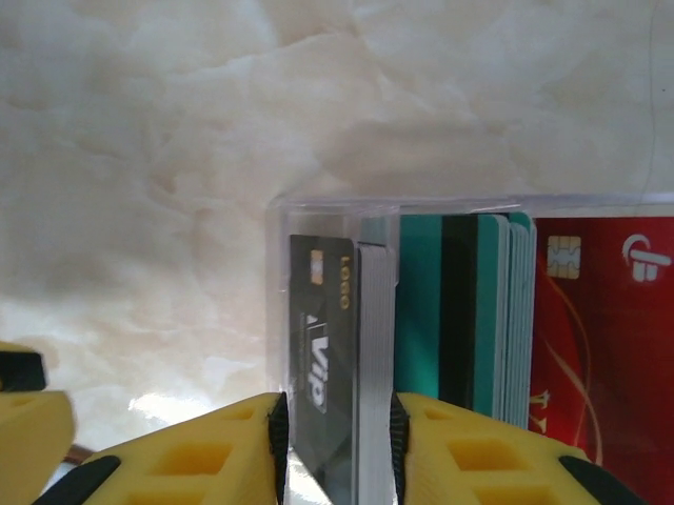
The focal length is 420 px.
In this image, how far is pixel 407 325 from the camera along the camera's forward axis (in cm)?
11.7

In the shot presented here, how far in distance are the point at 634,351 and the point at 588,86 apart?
0.342 feet

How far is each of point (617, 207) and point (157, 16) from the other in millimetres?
197

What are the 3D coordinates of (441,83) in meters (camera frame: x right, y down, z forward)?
(0.040, -0.066, 0.158)

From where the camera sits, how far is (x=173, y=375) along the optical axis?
0.592 feet

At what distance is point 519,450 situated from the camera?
65 mm

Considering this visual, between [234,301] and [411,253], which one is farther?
[234,301]

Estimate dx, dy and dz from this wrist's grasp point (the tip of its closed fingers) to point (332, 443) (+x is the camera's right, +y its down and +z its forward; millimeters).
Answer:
(-2, 23, 36)

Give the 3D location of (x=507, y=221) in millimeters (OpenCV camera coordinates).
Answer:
(42, -9, 103)

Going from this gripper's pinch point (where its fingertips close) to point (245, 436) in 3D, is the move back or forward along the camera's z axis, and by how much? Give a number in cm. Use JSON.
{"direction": "back", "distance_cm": 2.4}

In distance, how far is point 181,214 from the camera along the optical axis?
17.5 cm

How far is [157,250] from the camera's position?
0.581 feet

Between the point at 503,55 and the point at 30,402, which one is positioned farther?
the point at 503,55

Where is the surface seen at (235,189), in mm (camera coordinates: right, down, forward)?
(-42, -28, 171)

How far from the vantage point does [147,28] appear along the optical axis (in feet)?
0.559

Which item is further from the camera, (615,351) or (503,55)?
(503,55)

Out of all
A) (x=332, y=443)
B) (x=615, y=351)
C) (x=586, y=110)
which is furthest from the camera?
(x=586, y=110)

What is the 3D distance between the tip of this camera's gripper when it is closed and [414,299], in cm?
3.9

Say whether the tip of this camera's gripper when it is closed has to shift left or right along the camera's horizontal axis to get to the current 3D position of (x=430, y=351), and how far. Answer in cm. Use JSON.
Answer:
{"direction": "right", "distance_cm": 2.5}

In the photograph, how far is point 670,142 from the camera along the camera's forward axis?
149 millimetres

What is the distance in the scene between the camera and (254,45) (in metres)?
0.165

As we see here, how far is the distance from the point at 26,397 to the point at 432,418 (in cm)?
10.4

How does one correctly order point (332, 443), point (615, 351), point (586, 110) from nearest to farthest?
point (615, 351), point (332, 443), point (586, 110)

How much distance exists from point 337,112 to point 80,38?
0.380ft

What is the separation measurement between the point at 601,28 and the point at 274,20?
0.123 meters

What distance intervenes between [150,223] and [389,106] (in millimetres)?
111

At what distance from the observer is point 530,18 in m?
0.152
